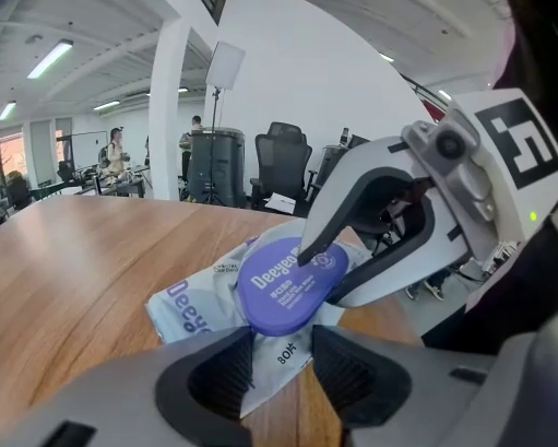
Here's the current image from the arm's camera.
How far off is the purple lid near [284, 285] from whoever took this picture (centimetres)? 11.5 centimetres
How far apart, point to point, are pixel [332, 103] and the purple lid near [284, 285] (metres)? 2.842 metres
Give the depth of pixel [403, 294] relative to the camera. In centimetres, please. 135.9 centimetres
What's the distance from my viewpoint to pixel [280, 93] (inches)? 82.3 inches
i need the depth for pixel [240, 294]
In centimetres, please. 10.9 centimetres
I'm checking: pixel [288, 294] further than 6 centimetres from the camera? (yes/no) yes
